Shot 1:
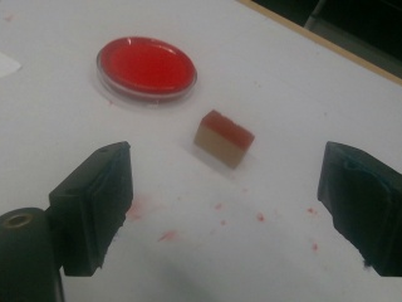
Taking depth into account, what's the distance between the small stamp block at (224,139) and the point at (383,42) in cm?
Around 160.9 cm.
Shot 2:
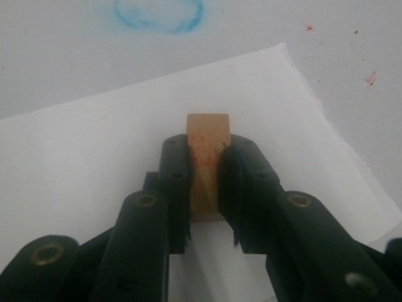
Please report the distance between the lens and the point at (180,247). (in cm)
Around 7.6 cm.
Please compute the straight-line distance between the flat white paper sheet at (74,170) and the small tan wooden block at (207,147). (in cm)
Around 5.5 cm.
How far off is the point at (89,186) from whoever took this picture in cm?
Around 10.5 cm.
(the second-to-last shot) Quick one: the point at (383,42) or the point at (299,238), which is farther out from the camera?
The point at (383,42).
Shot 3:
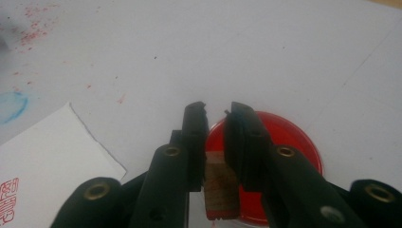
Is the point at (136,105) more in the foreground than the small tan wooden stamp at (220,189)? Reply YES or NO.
NO.
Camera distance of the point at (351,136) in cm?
Around 15.2 cm.
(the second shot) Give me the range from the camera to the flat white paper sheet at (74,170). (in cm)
Around 10.6 cm.
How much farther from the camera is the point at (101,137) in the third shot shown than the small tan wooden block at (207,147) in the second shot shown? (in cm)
7.5 cm.
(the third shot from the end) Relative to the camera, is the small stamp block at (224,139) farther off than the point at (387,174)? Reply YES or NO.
YES.
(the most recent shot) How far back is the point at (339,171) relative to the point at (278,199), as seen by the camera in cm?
Around 7.5 cm.
